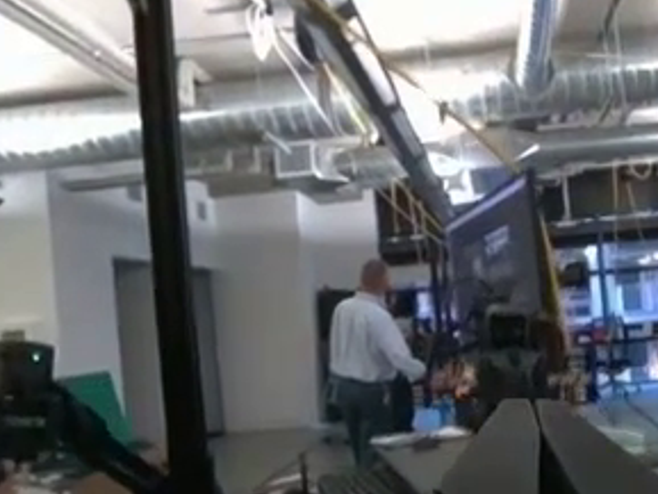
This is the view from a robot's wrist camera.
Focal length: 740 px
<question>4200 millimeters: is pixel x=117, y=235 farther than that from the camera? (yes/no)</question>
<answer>yes</answer>
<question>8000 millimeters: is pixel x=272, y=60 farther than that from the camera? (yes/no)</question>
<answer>no</answer>
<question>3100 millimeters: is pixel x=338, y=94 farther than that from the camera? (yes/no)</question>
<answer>yes</answer>
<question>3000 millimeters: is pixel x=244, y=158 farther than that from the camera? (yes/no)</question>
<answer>yes</answer>
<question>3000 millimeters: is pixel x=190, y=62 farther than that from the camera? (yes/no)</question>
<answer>yes</answer>
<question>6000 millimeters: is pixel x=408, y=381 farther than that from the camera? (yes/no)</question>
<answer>no</answer>
